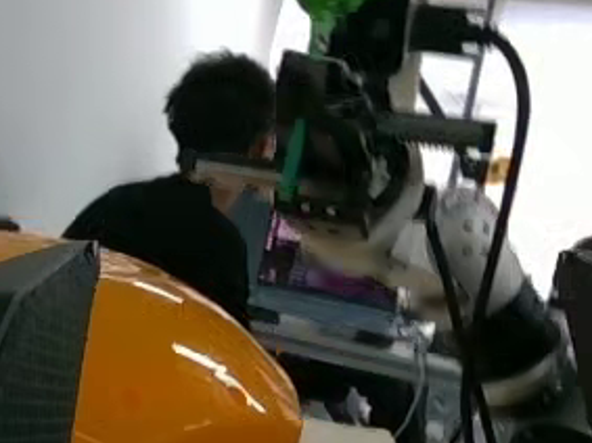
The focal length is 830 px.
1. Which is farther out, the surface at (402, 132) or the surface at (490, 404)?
the surface at (490, 404)
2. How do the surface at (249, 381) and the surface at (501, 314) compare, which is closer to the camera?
the surface at (249, 381)
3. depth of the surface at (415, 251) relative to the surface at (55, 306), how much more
0.340 metres
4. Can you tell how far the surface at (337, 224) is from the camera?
0.388 metres
